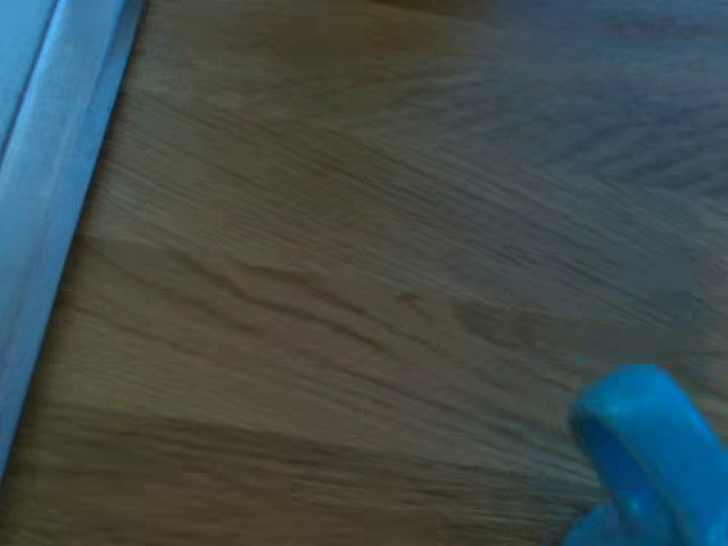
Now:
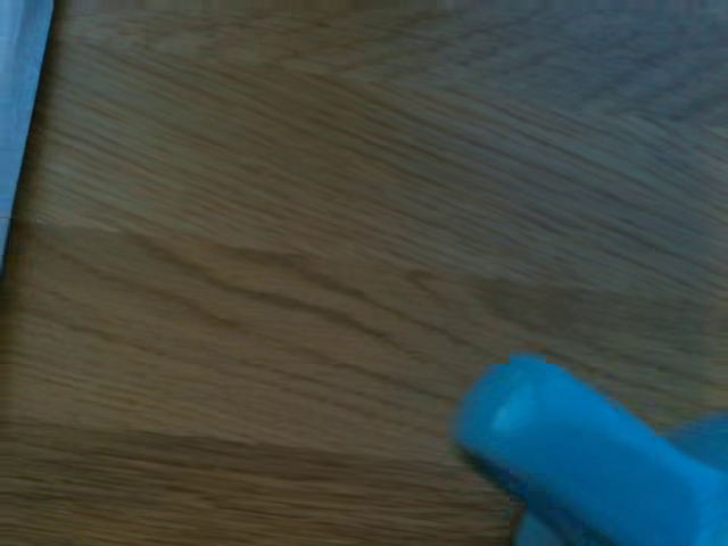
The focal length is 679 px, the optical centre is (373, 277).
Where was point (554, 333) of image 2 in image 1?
[520, 351]
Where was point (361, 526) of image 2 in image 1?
[350, 506]
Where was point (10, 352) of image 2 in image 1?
[63, 342]
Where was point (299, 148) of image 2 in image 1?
[315, 188]
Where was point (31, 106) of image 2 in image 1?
[98, 143]
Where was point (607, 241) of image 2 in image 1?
[567, 278]
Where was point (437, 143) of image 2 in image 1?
[428, 191]
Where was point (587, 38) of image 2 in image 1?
[554, 113]
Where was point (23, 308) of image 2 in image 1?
[77, 307]
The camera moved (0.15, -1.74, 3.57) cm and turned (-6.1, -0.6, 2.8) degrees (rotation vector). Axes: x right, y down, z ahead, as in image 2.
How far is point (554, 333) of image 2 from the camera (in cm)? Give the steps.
In image 1: (520, 351)
Lens distortion: small
With the camera's turn undone = (520, 351) rotated by (6.1, 0.6, -2.8) degrees = (528, 271)
Parallax in y = 271 - 333 = -62 px
Pixels from centre = 271 - 277 = -6 px
Depth = (focal length · move down - pixels from centre · move ahead) / parallax = (679 · (-1.74) - (-6) · 3.57) / (-62) = (-1181.46 - (-21.42)) / (-62) = -1160.04 / (-62) = 18.7 cm
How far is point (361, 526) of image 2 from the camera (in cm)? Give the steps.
In image 1: (350, 506)
Lens distortion: small
With the camera's turn undone = (350, 506) rotated by (6.1, 0.6, -2.8) degrees = (367, 429)
Parallax in y = 429 - 526 = -97 px
Pixels from centre = 429 - 277 = 152 px
Depth = (focal length · move down - pixels from centre · move ahead) / parallax = (679 · (-1.74) - 152 · 3.57) / (-97) = (-1181.46 - 542.64) / (-97) = -1724.1 / (-97) = 17.8 cm
